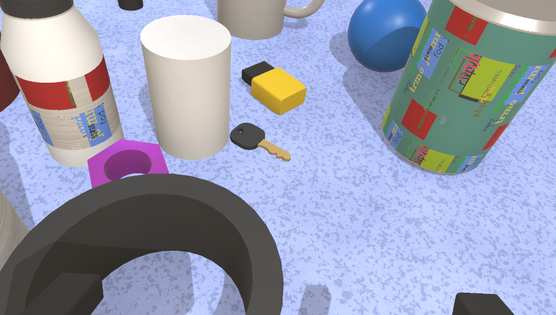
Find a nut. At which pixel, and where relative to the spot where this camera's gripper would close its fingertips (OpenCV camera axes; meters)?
(126, 161), offset (-0.088, -0.033, 0.120)

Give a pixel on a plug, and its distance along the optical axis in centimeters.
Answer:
[274,87], 27.4 centimeters

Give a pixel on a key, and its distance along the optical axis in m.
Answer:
(255, 140), 0.252 m

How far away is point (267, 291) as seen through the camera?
0.13 meters

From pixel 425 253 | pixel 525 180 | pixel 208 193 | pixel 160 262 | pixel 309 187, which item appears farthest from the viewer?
pixel 525 180

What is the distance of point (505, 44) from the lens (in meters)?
0.18

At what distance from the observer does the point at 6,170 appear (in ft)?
0.71

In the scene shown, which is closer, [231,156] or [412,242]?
[412,242]

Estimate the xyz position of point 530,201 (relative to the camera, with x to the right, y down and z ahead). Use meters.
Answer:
(0.167, 0.029, 0.246)

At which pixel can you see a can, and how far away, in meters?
(468, 79), 0.201 meters

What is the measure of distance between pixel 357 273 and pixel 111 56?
254mm

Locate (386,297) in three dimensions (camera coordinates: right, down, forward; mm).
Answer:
(55, 71, 189)

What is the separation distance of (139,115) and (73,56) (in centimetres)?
8.5

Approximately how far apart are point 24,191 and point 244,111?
0.14 m

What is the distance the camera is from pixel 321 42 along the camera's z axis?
1.184 ft

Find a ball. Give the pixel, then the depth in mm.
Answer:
(385, 33), 288 mm

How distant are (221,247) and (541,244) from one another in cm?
19.1

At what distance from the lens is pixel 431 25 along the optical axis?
209 millimetres

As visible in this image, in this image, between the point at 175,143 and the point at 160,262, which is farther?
the point at 175,143

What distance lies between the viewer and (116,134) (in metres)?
0.23

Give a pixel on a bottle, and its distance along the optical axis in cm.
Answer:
[61, 77], 18.0 cm

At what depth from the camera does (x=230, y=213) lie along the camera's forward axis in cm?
15.6

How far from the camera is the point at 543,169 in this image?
269mm
